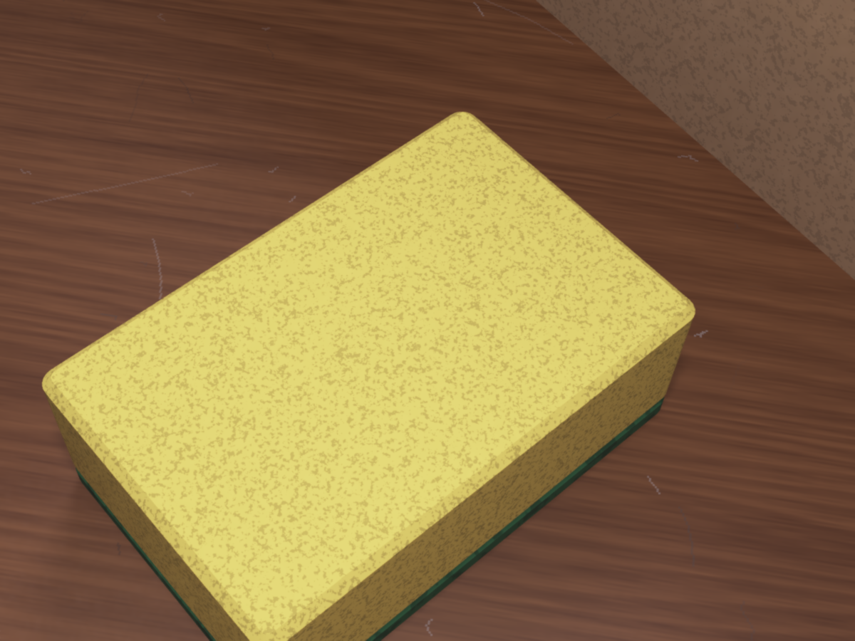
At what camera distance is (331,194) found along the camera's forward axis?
0.898 feet

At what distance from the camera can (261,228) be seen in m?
0.318

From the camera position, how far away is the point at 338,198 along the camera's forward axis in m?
0.273

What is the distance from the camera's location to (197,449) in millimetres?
240

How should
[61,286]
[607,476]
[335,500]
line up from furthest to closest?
[61,286], [607,476], [335,500]

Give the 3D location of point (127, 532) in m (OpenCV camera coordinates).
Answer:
(-0.061, 0.043, 0.268)

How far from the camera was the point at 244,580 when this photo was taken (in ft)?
0.741

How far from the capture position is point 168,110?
338 millimetres

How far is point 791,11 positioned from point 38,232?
180mm

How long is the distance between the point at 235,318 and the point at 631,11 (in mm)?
141

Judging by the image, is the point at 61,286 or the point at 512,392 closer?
the point at 512,392

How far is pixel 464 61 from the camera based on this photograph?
351 millimetres

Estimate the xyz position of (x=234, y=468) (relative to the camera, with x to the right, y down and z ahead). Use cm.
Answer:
(-3.5, 2.7, 23.8)

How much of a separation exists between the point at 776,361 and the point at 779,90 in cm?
6.2

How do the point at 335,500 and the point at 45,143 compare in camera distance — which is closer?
the point at 335,500

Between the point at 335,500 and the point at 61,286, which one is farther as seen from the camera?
the point at 61,286

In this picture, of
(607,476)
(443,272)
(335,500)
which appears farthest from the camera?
(607,476)

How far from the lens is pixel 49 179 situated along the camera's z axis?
0.325 metres

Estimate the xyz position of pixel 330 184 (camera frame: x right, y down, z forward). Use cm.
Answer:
(-2.4, -3.3, 32.7)

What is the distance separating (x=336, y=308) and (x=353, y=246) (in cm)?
1.5

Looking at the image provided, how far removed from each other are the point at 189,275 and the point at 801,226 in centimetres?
14.8

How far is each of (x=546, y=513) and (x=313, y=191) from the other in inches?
3.97

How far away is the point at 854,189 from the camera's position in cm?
30.0
